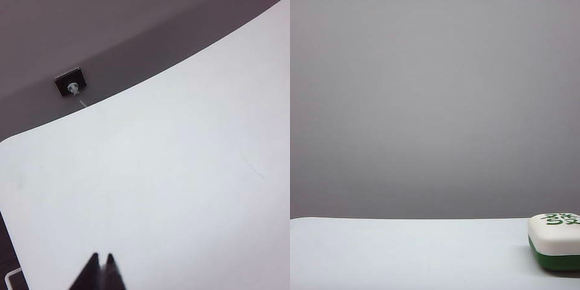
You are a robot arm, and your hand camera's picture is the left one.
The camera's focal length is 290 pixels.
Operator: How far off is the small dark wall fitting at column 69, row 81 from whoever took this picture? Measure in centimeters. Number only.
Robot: 89.2
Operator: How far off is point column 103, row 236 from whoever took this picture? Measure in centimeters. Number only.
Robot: 39.3
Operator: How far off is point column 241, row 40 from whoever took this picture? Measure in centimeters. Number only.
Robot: 53.1
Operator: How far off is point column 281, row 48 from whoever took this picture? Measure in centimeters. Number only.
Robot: 52.0
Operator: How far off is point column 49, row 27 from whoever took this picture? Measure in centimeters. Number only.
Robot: 71.5
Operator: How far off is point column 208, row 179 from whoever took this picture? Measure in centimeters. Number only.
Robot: 42.2
